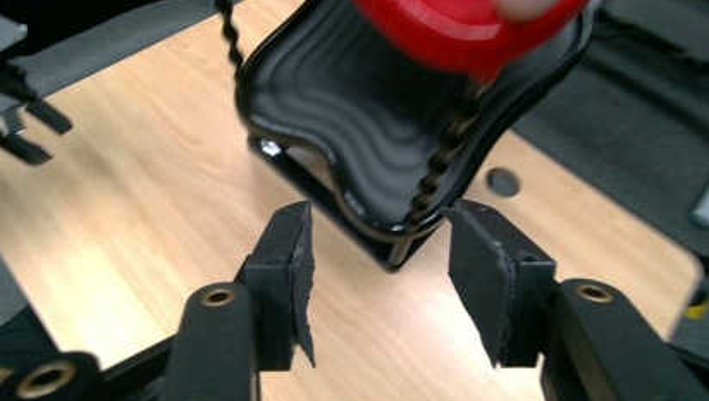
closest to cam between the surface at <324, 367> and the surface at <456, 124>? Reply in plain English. The surface at <456, 124>, I think.
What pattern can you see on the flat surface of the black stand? It has wavy, contour-like ridges running across it.
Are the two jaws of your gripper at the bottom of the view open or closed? Open
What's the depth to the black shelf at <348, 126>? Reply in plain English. 36 centimetres.
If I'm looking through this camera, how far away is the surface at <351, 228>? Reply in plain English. I'd estimate 45 centimetres.
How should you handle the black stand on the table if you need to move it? Grip it firmly and keep it level
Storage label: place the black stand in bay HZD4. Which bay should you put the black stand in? The black stand should go in bay HZD4.
